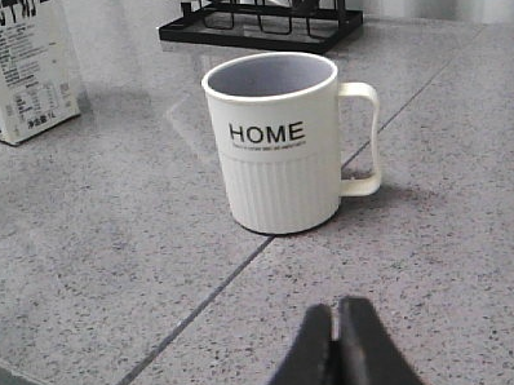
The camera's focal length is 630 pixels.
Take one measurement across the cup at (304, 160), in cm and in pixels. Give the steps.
Real size ≈ 11.5 cm
Edge pixels: (281, 53), (319, 224)
Size in the image = sqrt((319 - 281)^2 + (224 - 53)^2) = 175 px
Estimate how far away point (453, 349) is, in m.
0.31
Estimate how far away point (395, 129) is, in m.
0.53
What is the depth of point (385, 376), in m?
0.09
